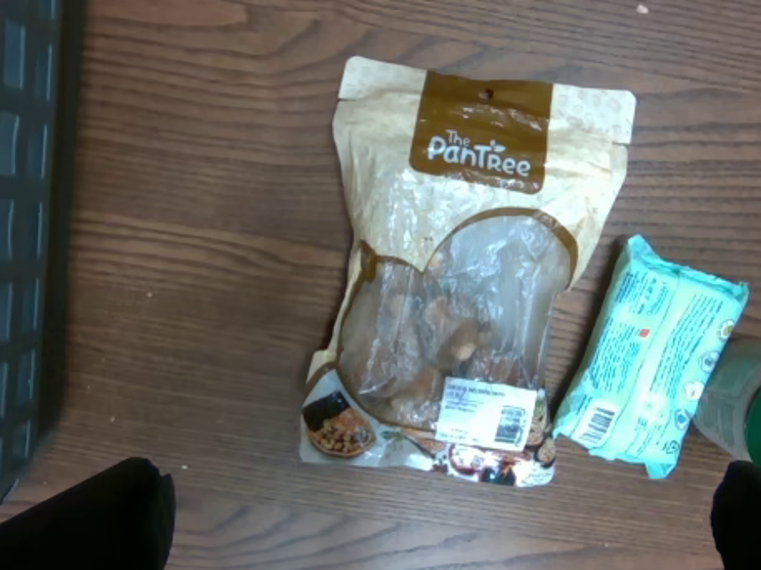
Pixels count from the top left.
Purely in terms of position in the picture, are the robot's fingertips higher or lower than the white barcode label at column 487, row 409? Lower.
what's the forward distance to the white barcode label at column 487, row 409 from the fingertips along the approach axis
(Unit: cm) 16 centimetres.
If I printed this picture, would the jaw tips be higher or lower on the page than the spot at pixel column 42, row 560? Higher.
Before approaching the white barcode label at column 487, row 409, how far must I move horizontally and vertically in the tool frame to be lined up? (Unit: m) Right: 0.03 metres, down: 0.10 metres.
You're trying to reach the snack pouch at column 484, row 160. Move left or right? Right.
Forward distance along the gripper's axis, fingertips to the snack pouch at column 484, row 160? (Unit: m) 0.21 metres.
